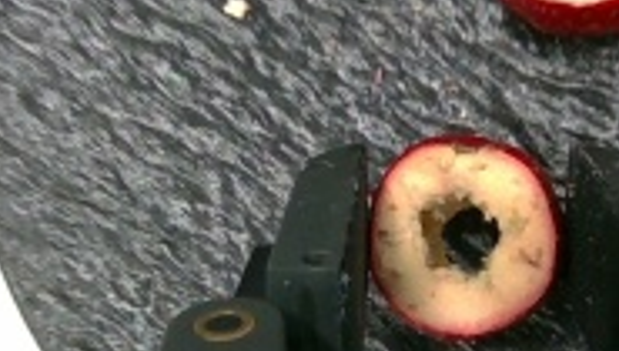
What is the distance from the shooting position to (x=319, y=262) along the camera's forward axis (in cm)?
7.4

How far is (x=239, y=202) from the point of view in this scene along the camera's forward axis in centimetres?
13.7

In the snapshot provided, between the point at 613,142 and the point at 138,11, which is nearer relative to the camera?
the point at 613,142

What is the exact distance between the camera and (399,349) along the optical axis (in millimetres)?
124

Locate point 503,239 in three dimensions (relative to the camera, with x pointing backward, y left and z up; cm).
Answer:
(-8.2, -2.2, -0.7)

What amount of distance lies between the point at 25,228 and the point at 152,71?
37mm

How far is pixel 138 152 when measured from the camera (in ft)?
0.464

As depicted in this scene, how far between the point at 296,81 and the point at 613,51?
0.056 meters

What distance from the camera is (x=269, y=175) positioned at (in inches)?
5.34

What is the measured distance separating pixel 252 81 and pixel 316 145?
1.7cm

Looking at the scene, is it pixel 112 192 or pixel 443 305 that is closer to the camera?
pixel 443 305

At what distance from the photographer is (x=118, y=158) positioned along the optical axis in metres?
0.142

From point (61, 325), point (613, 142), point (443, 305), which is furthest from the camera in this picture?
point (61, 325)

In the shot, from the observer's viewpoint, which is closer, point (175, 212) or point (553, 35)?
point (553, 35)

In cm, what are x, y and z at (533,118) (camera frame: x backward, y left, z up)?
(-12.0, -3.8, 1.0)

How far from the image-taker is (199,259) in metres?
0.137

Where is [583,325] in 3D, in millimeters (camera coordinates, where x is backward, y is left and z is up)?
(-103, -40, -22)

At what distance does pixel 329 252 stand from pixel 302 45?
6.8cm

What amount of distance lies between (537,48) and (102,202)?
84 mm

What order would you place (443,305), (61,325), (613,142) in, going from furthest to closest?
1. (61,325)
2. (613,142)
3. (443,305)

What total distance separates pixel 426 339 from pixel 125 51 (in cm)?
7.8

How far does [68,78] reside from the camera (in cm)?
14.4

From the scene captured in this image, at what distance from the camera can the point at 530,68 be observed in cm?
12.0
